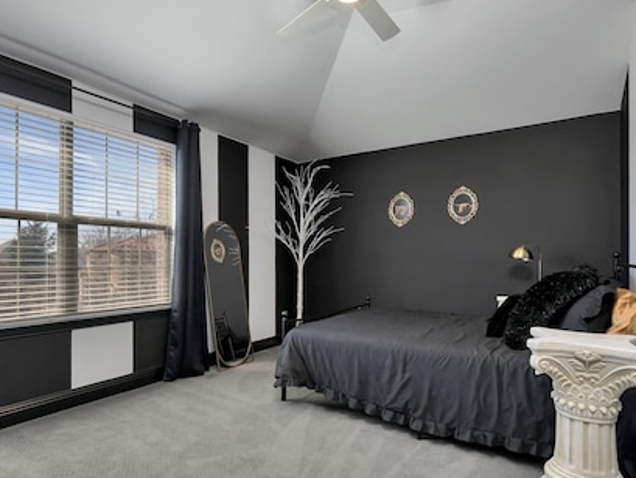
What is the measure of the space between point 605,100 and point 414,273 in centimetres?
241

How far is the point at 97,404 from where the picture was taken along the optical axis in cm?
301

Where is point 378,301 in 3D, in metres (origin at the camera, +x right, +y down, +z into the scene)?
(0.74, 0.79, 5.07)

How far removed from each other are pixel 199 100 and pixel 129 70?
72cm

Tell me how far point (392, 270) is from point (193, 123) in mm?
2831

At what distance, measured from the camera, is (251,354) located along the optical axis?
4.53m

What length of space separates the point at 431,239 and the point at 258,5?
9.86ft

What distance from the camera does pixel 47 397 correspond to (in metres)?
2.77

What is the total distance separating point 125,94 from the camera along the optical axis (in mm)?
3390

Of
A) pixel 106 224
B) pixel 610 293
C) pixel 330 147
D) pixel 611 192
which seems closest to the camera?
pixel 610 293

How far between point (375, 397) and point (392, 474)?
64cm

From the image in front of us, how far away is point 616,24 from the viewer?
317 cm

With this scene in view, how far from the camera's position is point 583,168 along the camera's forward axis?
4.06 meters

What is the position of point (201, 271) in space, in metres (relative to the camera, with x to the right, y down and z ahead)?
(-1.18, 0.33, 3.90)

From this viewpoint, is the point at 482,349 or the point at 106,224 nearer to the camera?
the point at 482,349

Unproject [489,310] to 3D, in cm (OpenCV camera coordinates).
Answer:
(180, 77, 438)

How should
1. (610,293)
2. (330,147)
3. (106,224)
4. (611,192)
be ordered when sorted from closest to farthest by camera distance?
(610,293) → (106,224) → (611,192) → (330,147)

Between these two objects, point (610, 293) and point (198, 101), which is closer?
point (610, 293)

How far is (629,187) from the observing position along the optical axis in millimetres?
3525

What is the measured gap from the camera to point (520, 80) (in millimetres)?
3784

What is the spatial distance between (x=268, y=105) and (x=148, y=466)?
132 inches

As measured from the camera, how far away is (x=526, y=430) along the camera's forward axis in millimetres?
2269
